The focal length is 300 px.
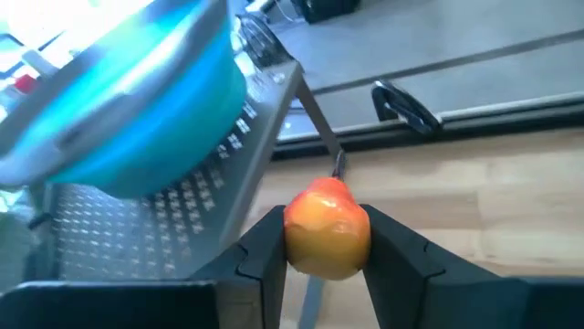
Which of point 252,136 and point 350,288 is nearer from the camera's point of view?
point 252,136

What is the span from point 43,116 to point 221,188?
0.579ft

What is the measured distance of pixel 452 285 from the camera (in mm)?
53

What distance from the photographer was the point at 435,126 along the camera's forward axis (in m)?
0.295

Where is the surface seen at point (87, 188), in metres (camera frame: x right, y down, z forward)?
(-0.177, 0.020, 0.246)

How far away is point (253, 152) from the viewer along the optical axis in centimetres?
18.2

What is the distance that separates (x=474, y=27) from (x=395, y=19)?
1.902ft

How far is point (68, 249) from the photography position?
0.201 metres

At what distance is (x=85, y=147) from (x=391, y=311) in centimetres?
15.1

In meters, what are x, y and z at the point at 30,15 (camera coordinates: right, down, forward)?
(-2.627, -1.465, 2.872)

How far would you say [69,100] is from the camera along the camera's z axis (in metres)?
0.243

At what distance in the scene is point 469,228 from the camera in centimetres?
23.4

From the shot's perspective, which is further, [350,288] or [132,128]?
[350,288]

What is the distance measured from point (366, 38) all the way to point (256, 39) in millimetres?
816

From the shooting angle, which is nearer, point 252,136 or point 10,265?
point 252,136

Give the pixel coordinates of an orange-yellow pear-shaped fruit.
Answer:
[326, 228]

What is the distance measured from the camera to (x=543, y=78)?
1269mm

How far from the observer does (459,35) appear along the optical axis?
1.685 meters
